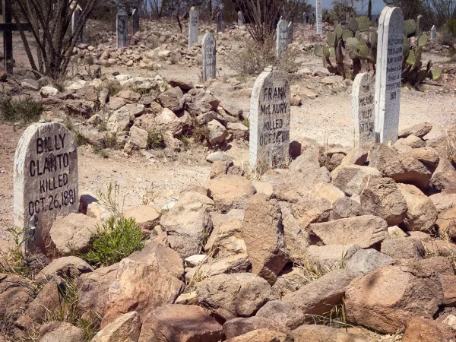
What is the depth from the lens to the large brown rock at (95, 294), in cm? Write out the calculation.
Edge pixels: (117, 262), (98, 318)
Physical size across the view ~ 36.7 cm
Size in pixels = sqrt((117 - 98)**2 + (318 - 262)**2) = 59 px
Focal length ~ 580 px
Depth = focal length * physical size / size in pixels = 580 * 36.7 / 59 = 360.8 cm
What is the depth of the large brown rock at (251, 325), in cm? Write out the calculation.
Edge pixels: (222, 329), (286, 326)
Physical size across the view ~ 34.3 cm
Size in pixels = sqrt((286 - 222)**2 + (329 - 326)**2) = 64 px
Depth = focal length * physical size / size in pixels = 580 * 34.3 / 64 = 310.8 cm
